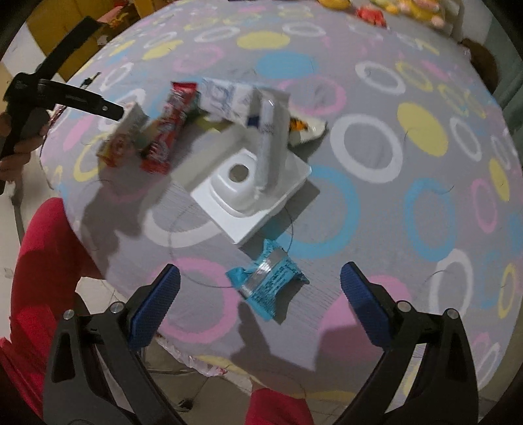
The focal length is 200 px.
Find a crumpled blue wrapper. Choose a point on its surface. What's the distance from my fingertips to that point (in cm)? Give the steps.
Where the fingertips would meet: pixel (263, 265), depth ≈ 12.9 cm
Crumpled blue wrapper: pixel (267, 280), depth ≈ 15.1 cm
Ahead = object depth - fingertip depth = 15.1 - 12.9 = 2.2 cm
Right of the fingertips ≈ 0.3 cm
Down from the fingertips ≈ 1.9 cm
Straight-line distance = sqrt(ahead^2 + right^2 + down^2) = sqrt(2.2^2 + 0.3^2 + 1.9^2) = 2.9 cm
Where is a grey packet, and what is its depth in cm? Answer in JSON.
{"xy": [270, 144], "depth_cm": 15.6}
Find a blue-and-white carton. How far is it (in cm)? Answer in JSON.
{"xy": [229, 98], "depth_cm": 17.2}
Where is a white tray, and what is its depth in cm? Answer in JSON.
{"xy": [252, 196], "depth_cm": 17.6}
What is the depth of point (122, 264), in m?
0.187
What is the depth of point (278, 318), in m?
0.162
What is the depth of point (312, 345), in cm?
15.1
